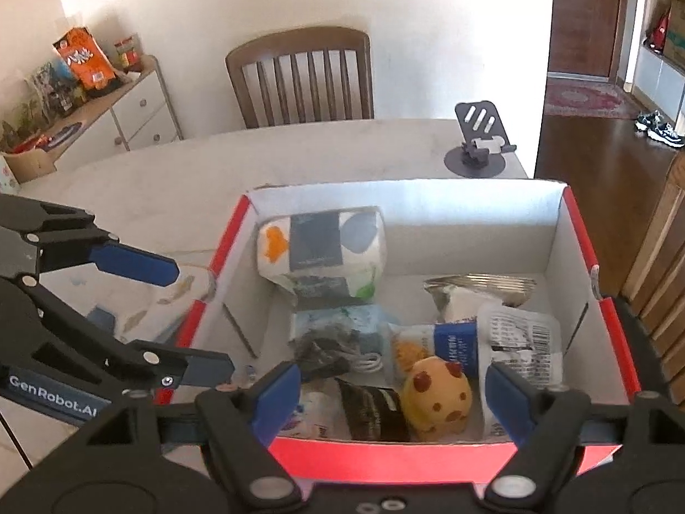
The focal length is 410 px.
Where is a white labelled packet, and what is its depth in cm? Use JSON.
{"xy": [519, 338], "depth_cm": 28.3}
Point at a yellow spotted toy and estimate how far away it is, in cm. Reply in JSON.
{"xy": [438, 396], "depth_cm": 24.1}
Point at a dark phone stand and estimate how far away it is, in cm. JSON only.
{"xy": [480, 139], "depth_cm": 47.8}
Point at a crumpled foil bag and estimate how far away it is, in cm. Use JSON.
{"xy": [474, 291], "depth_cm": 32.6}
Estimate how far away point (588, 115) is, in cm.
218.0
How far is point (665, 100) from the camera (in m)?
2.044
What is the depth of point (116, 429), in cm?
6.8
